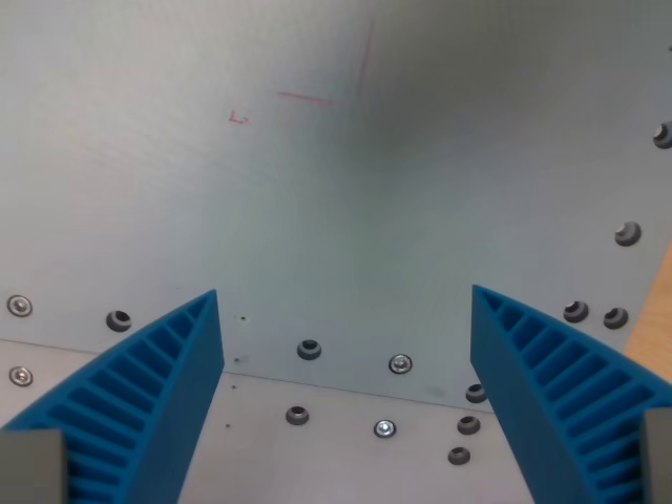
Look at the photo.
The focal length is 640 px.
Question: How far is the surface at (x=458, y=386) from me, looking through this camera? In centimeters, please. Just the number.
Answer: 49.6

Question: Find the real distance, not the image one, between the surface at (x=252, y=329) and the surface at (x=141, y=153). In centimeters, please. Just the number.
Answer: 14.8

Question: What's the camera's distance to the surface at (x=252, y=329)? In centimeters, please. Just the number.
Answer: 47.5

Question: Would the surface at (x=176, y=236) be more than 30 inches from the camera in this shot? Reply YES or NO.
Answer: NO

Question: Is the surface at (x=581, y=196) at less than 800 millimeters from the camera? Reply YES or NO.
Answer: YES

